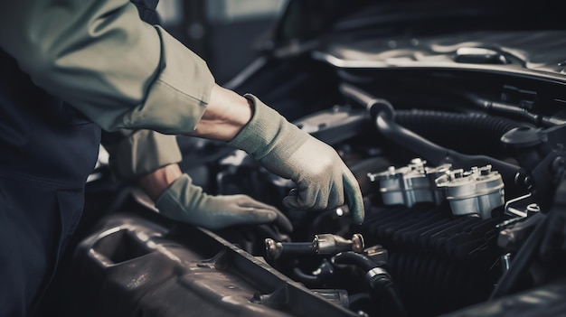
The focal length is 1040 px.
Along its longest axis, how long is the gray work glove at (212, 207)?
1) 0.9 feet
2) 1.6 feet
1) 0.9 feet

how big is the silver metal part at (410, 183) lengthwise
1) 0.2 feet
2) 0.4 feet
2) 0.4 feet

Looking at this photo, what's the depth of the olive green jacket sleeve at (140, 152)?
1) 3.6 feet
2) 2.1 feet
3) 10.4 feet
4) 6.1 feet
4) 6.1 feet

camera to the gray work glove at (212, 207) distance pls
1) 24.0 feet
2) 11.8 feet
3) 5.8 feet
3) 5.8 feet

